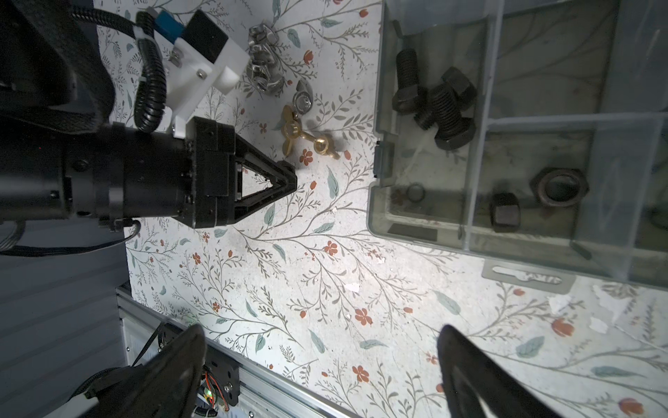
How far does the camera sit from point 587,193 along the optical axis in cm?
15.3

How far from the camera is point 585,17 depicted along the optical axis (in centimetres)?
14.5

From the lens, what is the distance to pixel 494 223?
160 millimetres

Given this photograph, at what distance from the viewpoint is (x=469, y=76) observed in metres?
0.17

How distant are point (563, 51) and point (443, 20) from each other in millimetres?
77

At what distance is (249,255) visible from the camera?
12.43 inches

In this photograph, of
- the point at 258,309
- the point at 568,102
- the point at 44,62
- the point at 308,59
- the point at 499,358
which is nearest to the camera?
the point at 44,62

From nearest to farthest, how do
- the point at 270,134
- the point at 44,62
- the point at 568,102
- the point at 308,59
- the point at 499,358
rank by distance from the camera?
the point at 44,62 → the point at 568,102 → the point at 499,358 → the point at 308,59 → the point at 270,134

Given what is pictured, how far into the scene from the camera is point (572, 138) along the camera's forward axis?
15.4 centimetres

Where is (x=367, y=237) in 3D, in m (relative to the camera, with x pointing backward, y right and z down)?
(-0.232, 0.044, 0.031)

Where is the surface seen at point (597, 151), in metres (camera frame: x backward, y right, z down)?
(-0.148, 0.174, -0.031)

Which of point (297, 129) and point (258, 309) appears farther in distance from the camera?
point (258, 309)

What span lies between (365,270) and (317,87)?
0.592 ft

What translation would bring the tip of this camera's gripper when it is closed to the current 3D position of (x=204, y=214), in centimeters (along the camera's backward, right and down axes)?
(-5.6, -7.5, -4.4)

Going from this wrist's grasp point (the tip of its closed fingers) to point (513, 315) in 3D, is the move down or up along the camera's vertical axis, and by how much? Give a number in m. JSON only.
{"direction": "down", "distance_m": 0.031}

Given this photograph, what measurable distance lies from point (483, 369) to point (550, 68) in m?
0.18

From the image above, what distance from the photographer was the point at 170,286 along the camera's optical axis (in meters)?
0.43

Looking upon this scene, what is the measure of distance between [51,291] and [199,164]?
0.59 meters

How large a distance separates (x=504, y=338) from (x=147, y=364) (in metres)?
0.24

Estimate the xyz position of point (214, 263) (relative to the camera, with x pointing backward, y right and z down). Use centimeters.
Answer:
(-35.6, -16.4, 8.5)

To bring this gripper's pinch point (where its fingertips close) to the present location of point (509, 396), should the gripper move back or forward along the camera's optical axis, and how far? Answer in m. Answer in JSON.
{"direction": "back", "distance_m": 0.030}

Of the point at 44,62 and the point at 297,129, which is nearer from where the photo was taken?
the point at 44,62

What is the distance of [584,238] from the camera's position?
15.6 centimetres

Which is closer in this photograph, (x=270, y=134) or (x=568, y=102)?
(x=568, y=102)

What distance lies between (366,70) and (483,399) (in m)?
0.22

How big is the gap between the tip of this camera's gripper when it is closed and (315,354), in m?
0.22

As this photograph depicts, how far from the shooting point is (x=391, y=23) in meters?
0.17
